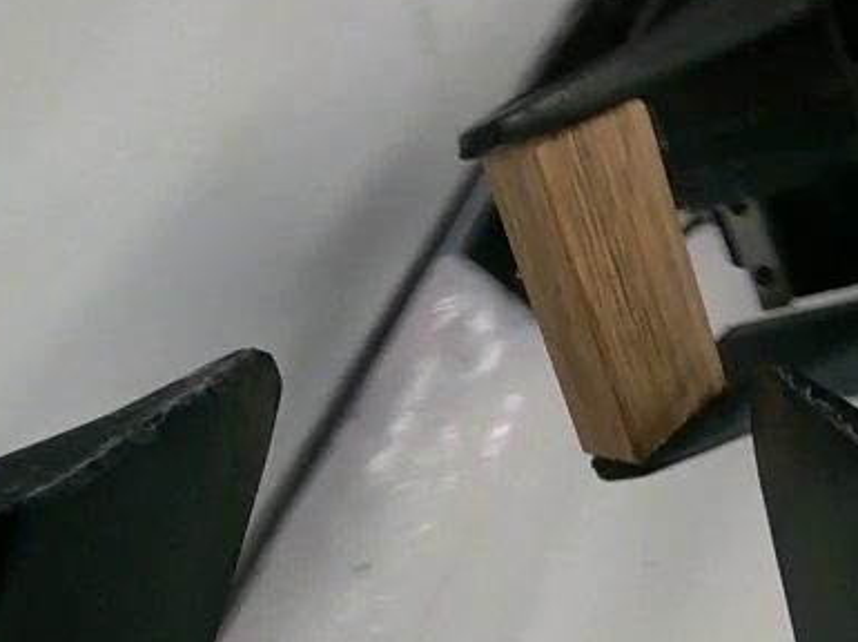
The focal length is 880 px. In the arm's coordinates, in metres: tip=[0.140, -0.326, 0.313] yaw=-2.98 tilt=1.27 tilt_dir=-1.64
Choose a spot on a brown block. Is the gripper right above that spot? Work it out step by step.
Brown block: at (585, 199)
Spot straight below the gripper: (123, 484)
Error right in the image: about 0.007 m
Error up in the image: about 0.030 m
Image right, in the arm's axes = (cos(yaw), sin(yaw)) = (cos(-2.98), sin(-2.98)) = (-0.987, -0.161)
Image up, in the arm's axes = (-sin(yaw), cos(yaw)) = (0.161, -0.987)
Move = error right * image right + error up * image up = 0.007 * (-0.987, -0.161) + 0.030 * (0.161, -0.987) = (-0.002, -0.031) m
New position = tip + move = (0.140, -0.326) + (-0.002, -0.031) = (0.138, -0.357) m
Distance to move = sqrt((-0.002)^2 + (-0.031)^2) = 0.031 m
Lined up (within 0.02 m)? 0.031 >= 0.02, so no
